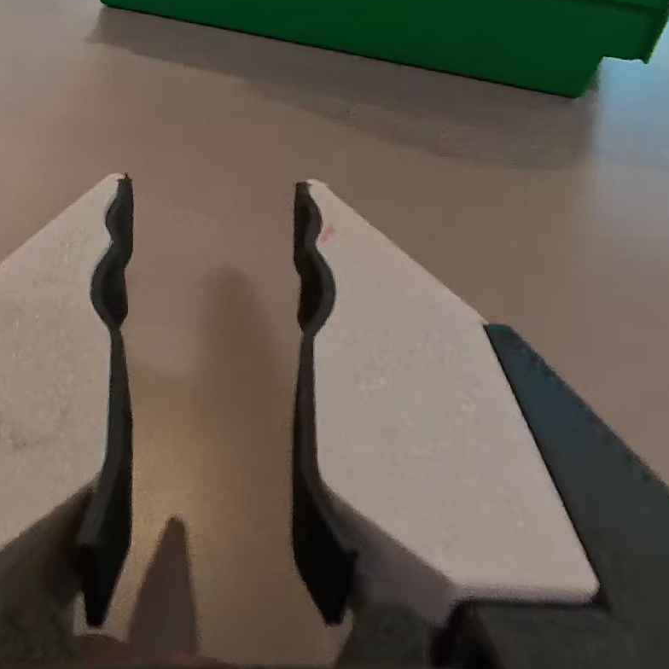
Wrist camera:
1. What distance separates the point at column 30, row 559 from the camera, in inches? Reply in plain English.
In camera coordinates, the point at column 30, row 559 has a depth of 2.6 in.
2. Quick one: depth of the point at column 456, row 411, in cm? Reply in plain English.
Relative to the camera, the point at column 456, row 411 sits at a depth of 8.6 cm.
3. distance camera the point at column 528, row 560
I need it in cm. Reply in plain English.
The point at column 528, row 560 lies at roughly 7.3 cm from the camera.
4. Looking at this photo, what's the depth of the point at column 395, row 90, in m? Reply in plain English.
The distance from the camera to the point at column 395, row 90 is 0.335 m.
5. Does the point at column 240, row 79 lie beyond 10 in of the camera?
Yes.
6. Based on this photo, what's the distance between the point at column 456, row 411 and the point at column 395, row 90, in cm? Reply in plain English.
The 3D distance between the point at column 456, row 411 and the point at column 395, row 90 comes to 28.2 cm.
